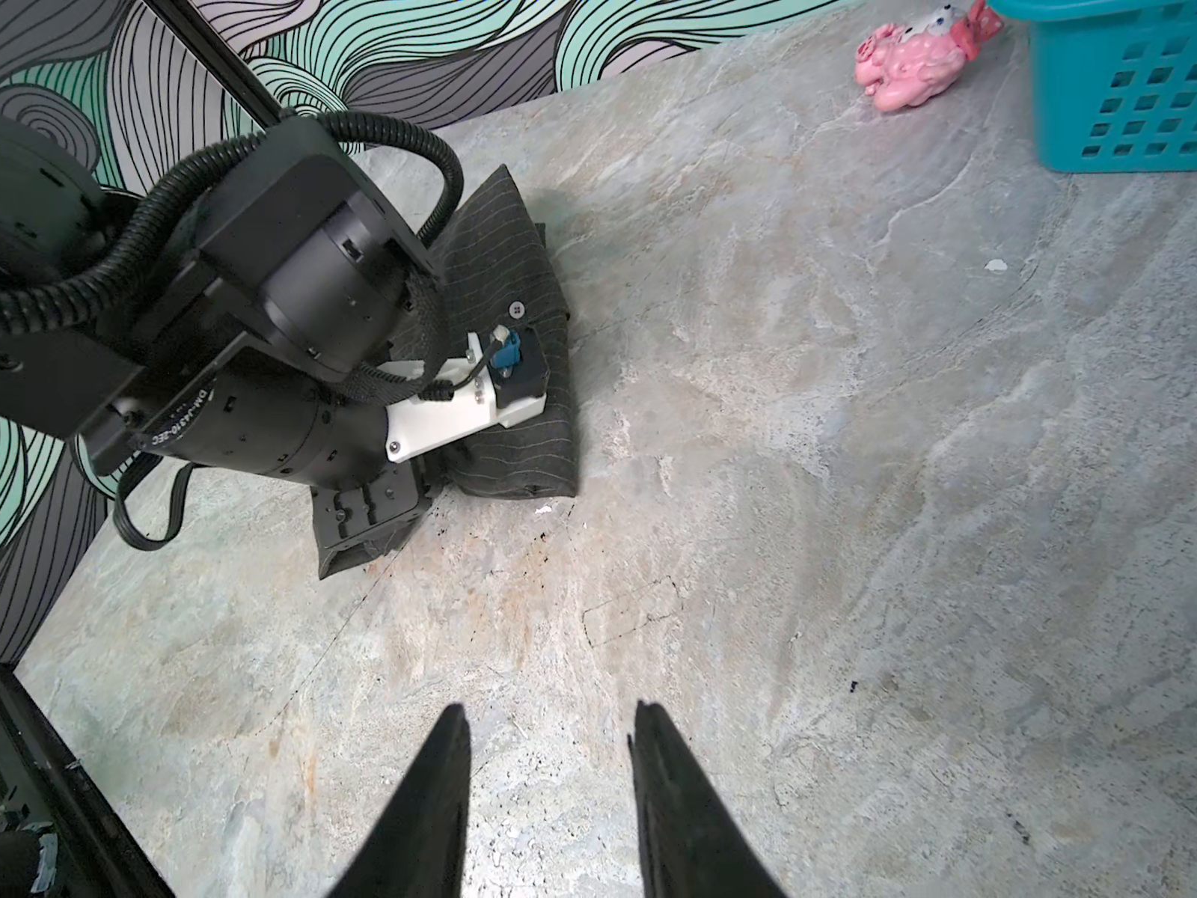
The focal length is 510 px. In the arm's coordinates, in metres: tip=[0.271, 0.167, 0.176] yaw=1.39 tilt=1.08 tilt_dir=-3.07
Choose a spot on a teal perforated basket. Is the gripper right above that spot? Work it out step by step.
Teal perforated basket: pixel (1139, 69)
Where the gripper would land: (706, 755)
Gap right in the image: about 0.223 m
Gap up in the image: about 0.217 m
Image right, in the arm's axes = (cos(yaw), sin(yaw)) = (cos(1.39), sin(1.39)) = (0.180, 0.984)
Image up, in the arm's axes = (-sin(yaw), cos(yaw)) = (-0.984, 0.180)
Move = gap right * image right + gap up * image up = 0.223 * (0.180, 0.984) + 0.217 * (-0.984, 0.180) = (-0.173, 0.258) m
Target = tip + move = (0.271, 0.167) + (-0.173, 0.258) = (0.098, 0.425) m
Length of the move = sqrt((-0.173)^2 + 0.258^2) = 0.311 m
Lined up (within 0.02 m)? 0.311 >= 0.02, so no
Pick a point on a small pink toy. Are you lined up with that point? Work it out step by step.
Small pink toy: pixel (914, 60)
Where the gripper would land: (706, 755)
Gap right in the image: about 0.185 m
Gap up in the image: about 0.326 m
Image right, in the arm's axes = (cos(yaw), sin(yaw)) = (cos(1.39), sin(1.39)) = (0.180, 0.984)
Image up, in the arm's axes = (-sin(yaw), cos(yaw)) = (-0.984, 0.180)
Move = gap right * image right + gap up * image up = 0.185 * (0.180, 0.984) + 0.326 * (-0.984, 0.180) = (-0.287, 0.241) m
Target = tip + move = (0.271, 0.167) + (-0.287, 0.241) = (-0.016, 0.408) m
Length of the move = sqrt((-0.287)^2 + 0.241^2) = 0.375 m
Lined up (within 0.02 m)? 0.375 >= 0.02, so no
